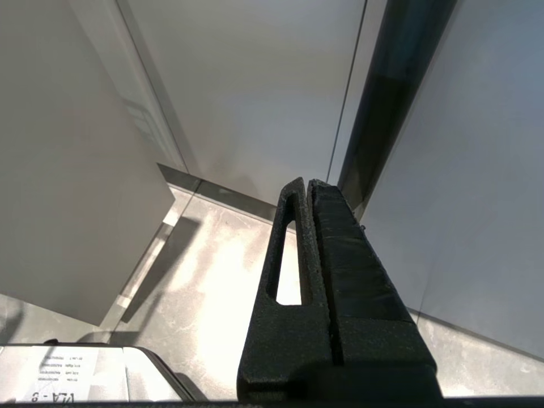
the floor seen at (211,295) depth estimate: 0.807 m
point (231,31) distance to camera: 0.425 m
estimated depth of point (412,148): 0.361 m
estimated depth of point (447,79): 0.284 m
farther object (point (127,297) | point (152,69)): point (127,297)
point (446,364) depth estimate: 0.740 m
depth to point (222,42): 0.446 m
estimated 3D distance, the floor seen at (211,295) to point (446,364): 0.515 m
